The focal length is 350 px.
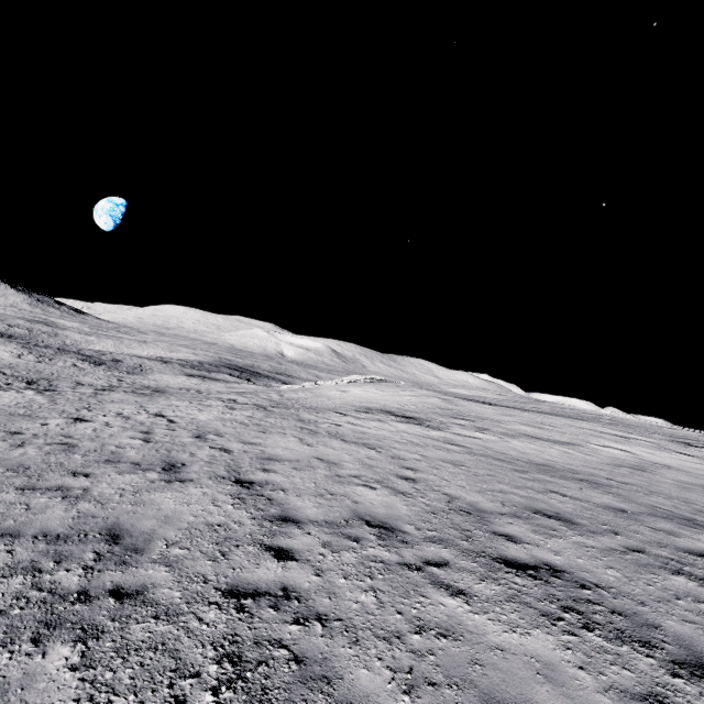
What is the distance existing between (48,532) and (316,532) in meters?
4.10

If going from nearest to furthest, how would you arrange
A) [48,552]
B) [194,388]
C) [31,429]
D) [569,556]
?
[48,552] → [569,556] → [31,429] → [194,388]

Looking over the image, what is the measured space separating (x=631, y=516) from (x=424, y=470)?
16.4 feet

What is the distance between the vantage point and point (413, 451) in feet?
41.7

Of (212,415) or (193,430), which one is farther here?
(212,415)

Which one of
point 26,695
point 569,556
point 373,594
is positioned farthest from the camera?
point 569,556

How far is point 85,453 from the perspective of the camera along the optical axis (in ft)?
32.4

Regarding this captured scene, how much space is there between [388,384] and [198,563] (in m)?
27.4

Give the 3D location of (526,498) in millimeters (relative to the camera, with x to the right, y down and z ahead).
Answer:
(4307, 3628, 8695)

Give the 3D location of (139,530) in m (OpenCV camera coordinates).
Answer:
(-3.43, 2.88, 5.68)

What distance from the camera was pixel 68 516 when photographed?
598 cm

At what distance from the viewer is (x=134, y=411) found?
17.9 metres

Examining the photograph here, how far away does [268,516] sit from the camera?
6551 millimetres

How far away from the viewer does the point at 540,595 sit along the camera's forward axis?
4.75 meters

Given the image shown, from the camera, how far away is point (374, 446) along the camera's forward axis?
13102 millimetres

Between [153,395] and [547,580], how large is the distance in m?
27.9

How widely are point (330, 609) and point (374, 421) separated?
571 inches

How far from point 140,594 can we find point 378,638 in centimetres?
283

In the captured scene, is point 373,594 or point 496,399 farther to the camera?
point 496,399

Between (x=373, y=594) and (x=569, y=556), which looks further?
(x=569, y=556)

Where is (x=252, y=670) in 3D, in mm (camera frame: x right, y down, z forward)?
(-899, 2877, 3180)

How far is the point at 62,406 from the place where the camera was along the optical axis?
18781 millimetres

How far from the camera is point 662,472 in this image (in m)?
14.5
